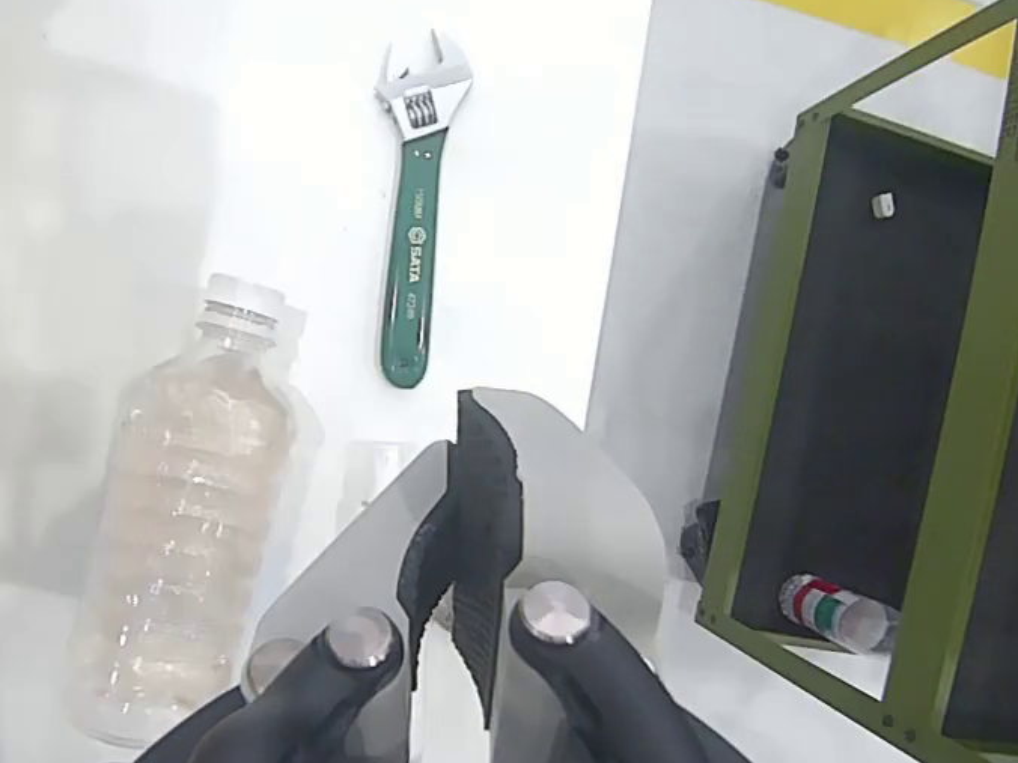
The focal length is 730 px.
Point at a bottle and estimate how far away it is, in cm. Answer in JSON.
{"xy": [202, 438], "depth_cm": 32.0}
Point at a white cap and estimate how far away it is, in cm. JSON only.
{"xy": [235, 306], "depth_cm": 31.6}
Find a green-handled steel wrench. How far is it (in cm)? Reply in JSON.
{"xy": [423, 101], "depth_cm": 31.5}
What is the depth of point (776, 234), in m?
0.90
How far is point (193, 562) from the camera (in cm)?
32.4
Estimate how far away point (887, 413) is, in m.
0.93
